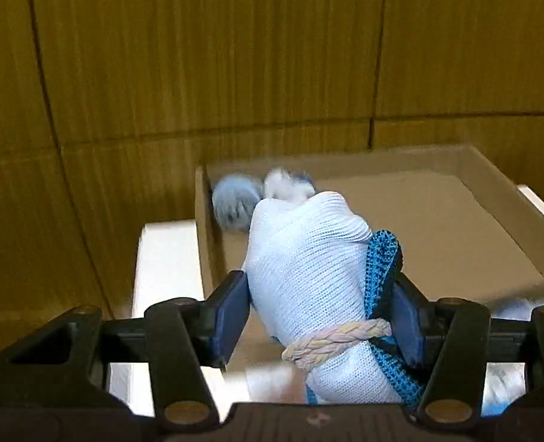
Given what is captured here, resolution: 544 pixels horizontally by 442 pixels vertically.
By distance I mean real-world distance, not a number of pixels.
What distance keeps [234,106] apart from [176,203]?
0.415 ft

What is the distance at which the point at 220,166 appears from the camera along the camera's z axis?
0.448 metres

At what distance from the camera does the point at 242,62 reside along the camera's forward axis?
39.5cm

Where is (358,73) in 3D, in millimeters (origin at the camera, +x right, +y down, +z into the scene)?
(85, -146, 414)

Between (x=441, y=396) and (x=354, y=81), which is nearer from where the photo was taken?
(x=441, y=396)

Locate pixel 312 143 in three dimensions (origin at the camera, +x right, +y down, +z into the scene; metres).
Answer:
(0.043, -0.081, 0.456)

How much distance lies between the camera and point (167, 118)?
418 mm

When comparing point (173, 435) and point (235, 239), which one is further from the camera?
point (235, 239)

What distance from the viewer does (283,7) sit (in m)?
0.364

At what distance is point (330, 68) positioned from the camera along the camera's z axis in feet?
1.347

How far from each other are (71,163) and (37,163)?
0.041 metres

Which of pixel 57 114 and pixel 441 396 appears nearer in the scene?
pixel 441 396

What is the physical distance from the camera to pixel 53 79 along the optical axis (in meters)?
0.373

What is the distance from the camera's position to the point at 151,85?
0.396 meters

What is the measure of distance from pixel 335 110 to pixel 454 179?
16.9cm

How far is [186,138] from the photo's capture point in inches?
17.04

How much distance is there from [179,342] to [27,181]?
430 mm

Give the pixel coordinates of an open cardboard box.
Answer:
[524, 215]
